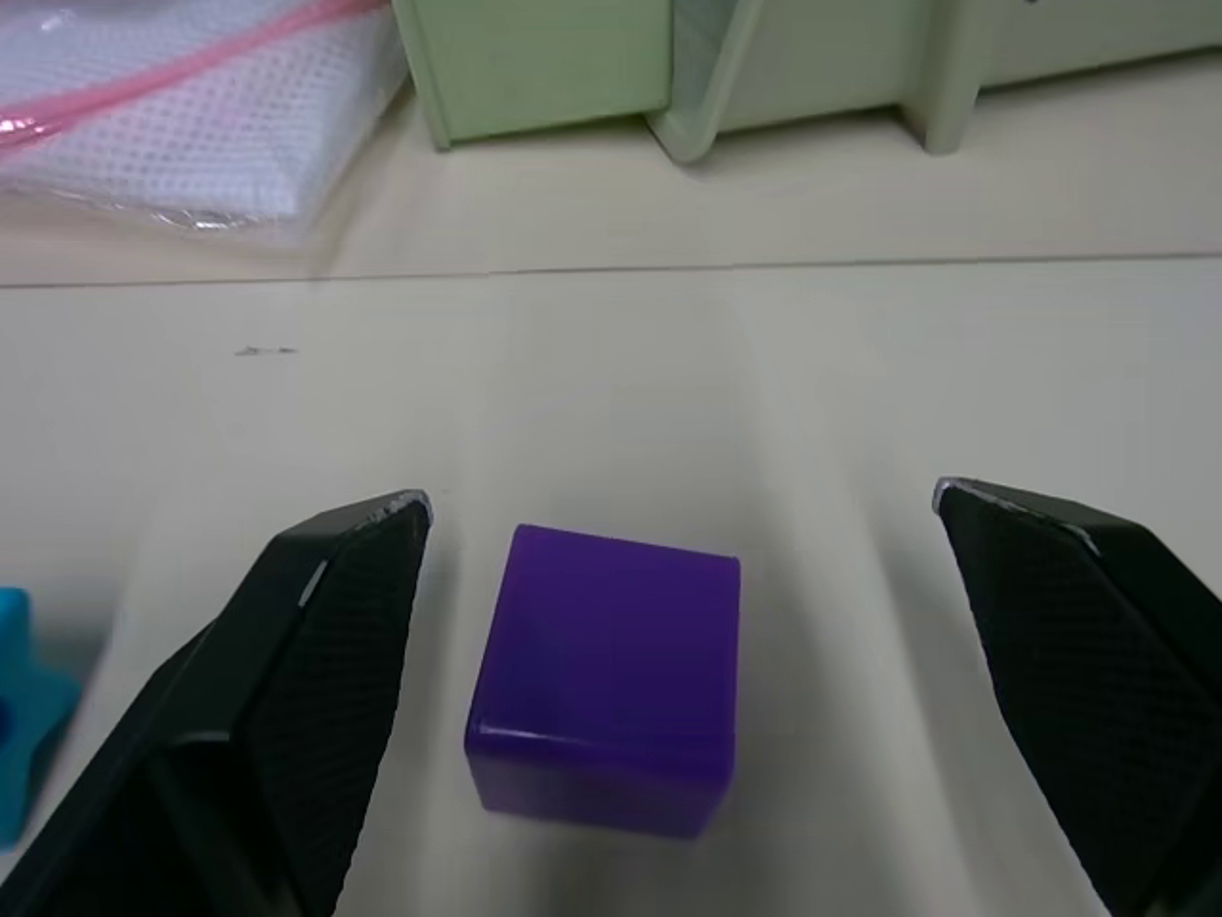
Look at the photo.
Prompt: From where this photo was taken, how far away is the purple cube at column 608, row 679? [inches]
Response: 3.4 inches.

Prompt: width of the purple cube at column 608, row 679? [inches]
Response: 1.2 inches.

